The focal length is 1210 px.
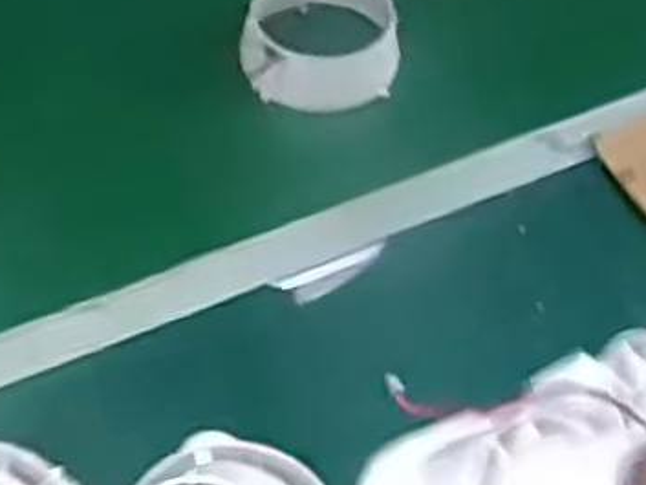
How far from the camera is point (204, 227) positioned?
131.1 cm

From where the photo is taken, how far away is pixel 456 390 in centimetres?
80.5

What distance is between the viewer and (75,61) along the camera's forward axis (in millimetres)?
1253

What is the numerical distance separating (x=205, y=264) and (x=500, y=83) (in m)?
0.452

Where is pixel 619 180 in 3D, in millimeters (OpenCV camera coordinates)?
(216, -47, 922)

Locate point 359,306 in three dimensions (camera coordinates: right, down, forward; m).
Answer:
(0.024, 0.043, 0.838)

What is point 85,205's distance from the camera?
129.1cm

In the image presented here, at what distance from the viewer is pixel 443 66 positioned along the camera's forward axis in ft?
3.991

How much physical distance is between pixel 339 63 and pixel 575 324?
26.9cm

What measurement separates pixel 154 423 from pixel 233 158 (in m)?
0.542

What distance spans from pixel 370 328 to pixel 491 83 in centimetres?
45.2

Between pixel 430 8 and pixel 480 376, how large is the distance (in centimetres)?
49.4

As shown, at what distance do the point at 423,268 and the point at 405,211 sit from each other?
0.197 ft

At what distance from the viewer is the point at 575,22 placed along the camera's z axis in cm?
114.1

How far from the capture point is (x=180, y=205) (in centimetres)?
130.7

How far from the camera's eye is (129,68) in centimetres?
126.3

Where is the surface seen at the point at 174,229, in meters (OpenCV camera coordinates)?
(-0.161, -0.014, 1.311)

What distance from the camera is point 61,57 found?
1249 millimetres
